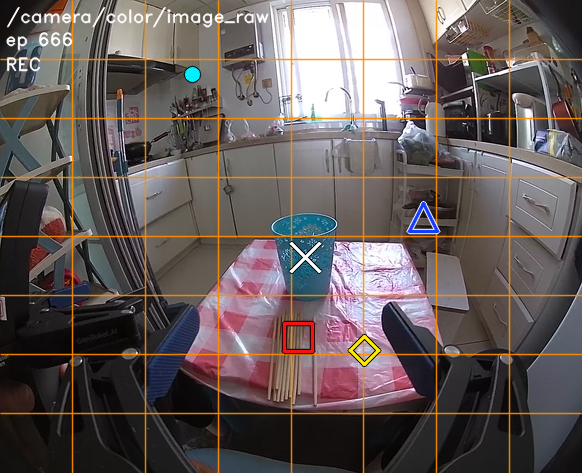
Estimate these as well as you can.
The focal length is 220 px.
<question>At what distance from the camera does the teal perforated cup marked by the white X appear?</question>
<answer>417mm</answer>
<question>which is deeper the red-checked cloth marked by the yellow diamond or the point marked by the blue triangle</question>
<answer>the point marked by the blue triangle</answer>
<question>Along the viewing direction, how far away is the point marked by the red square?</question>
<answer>378mm</answer>
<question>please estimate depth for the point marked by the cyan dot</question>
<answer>1588mm</answer>
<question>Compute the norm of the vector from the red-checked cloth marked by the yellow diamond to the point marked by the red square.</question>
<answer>119mm</answer>
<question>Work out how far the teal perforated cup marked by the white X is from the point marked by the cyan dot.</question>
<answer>2303mm</answer>
